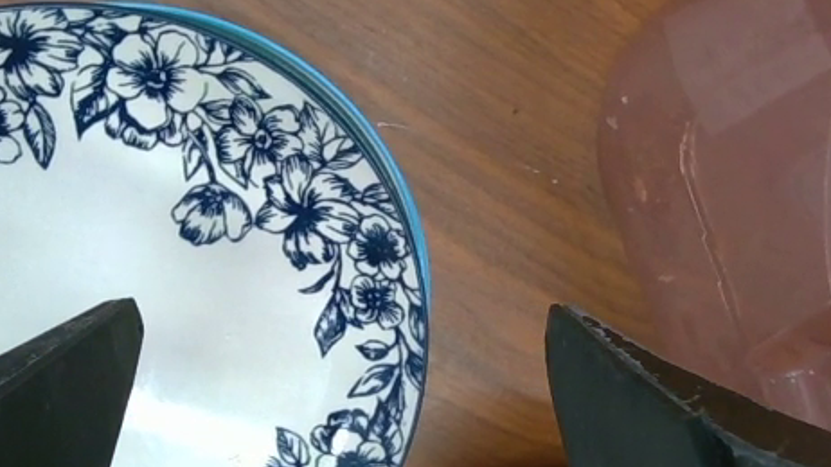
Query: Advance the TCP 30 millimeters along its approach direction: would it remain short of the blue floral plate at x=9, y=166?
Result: yep
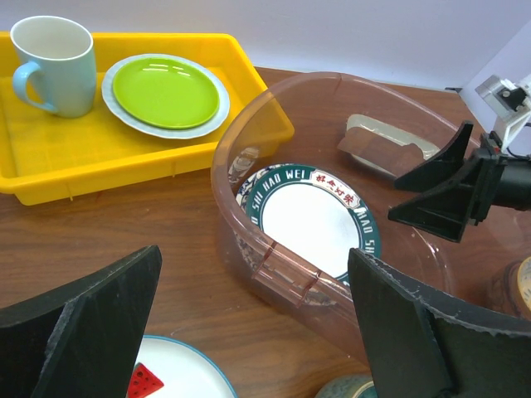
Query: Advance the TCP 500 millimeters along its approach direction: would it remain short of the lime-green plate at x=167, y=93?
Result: nope
